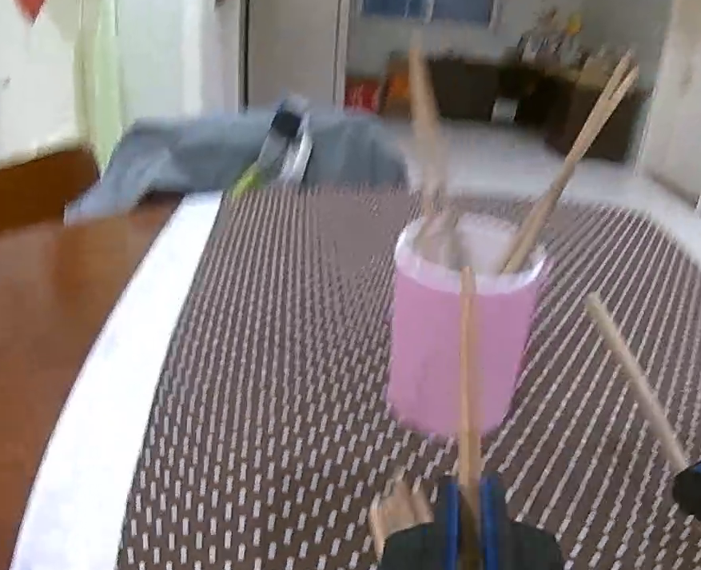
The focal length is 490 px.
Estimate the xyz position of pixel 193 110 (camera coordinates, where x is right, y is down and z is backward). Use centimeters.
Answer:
(-73.6, -79.2, -205.9)

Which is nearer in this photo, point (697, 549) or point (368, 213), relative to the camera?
point (697, 549)

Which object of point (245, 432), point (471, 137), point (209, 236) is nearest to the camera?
point (245, 432)

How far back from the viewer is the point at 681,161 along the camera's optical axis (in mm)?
3100

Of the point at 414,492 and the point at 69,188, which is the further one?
the point at 69,188

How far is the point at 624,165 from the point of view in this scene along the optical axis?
139.00 inches

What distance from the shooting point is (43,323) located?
0.402m

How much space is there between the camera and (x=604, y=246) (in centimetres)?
52.0

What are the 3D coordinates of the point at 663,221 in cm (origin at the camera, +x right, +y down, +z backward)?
(188.1, -46.5, -258.7)

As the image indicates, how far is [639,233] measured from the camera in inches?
22.25

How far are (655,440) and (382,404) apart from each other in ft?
0.608

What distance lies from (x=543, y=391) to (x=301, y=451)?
0.168 metres

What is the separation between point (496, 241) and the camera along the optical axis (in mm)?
269

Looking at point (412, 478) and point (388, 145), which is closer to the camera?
point (412, 478)

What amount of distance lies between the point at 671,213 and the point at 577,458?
3197mm

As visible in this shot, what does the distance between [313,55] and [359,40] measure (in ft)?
3.977

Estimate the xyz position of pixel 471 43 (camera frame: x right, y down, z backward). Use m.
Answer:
(1.045, -2.413, -4.342)

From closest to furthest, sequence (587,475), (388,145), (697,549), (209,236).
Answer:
(697,549) → (587,475) → (209,236) → (388,145)

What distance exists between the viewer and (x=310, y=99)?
3.531 metres

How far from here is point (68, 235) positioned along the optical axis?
57.8cm

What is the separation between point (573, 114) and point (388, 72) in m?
1.842

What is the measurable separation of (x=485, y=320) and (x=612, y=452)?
0.132 meters

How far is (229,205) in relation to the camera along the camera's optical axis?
602 mm
